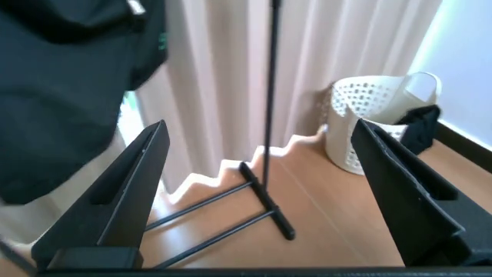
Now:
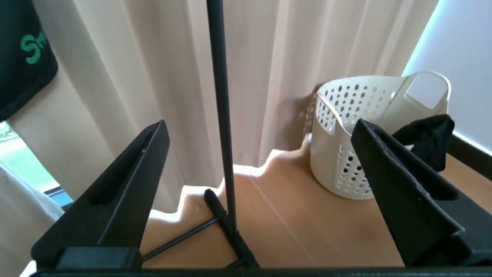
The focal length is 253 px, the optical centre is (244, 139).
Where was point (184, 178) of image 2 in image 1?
[224, 153]
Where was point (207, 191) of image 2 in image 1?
[242, 163]
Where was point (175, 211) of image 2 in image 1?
[217, 176]
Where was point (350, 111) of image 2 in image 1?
[359, 105]
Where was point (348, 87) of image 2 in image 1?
[358, 85]
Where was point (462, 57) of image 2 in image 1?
[453, 62]
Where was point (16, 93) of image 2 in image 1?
[153, 67]
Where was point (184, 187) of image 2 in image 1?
[223, 160]
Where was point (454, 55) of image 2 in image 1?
[447, 60]
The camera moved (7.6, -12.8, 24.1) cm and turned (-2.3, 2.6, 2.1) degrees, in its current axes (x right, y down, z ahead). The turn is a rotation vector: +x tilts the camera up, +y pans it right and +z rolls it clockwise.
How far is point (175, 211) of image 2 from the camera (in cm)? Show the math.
Match in image 1: (217, 176)
Lens distortion: small
Without the rotation = (217, 176) rotated by (2.3, -2.6, -2.1) degrees = (207, 167)
Parallax in y = 167 - 211 = -44 px
Pixels from centre = 167 - 139 = 28 px
Depth = (focal length * move down - pixels from centre * move ahead) / parallax = (253 * (-12.8) - 28 * 24.1) / (-44) = (-3238.4 - 674.8) / (-44) = -3913.2 / (-44) = 88.9 cm
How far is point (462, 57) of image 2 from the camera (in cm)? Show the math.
Match in image 1: (453, 62)
Lens distortion: small
Without the rotation = (453, 62) rotated by (2.3, -2.6, -2.1) degrees = (434, 46)
Parallax in x = 434 - 462 = -28 px
Pixels from centre = 434 - 244 = 190 px
Depth = (focal length * move right - pixels from centre * move ahead) / parallax = (253 * 7.6 - 190 * 24.1) / (-28) = (1922.8 - 4579) / (-28) = -2656.2 / (-28) = 94.9 cm
